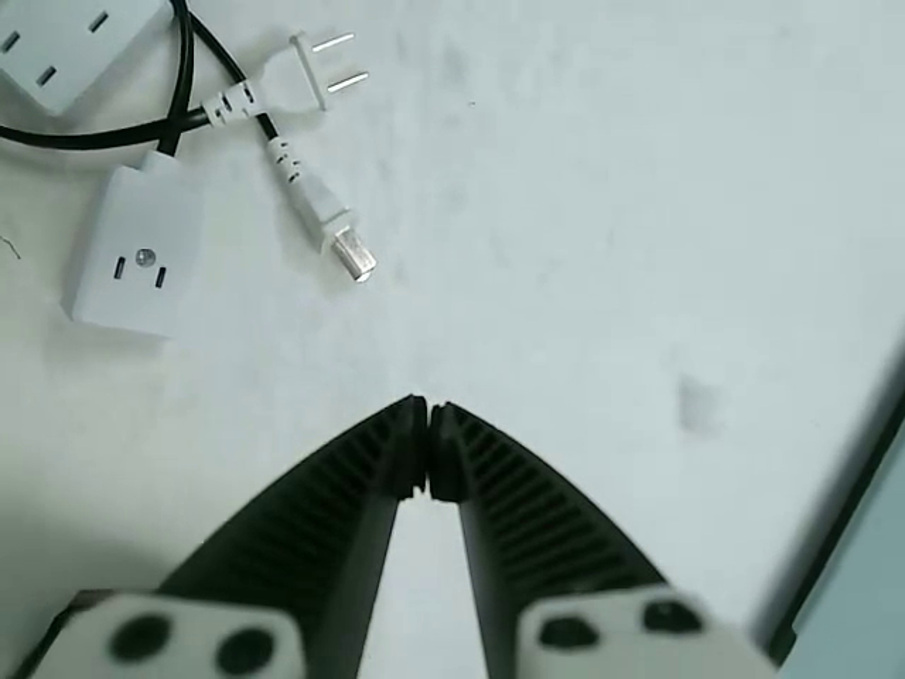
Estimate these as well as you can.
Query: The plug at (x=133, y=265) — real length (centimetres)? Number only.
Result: 5.3
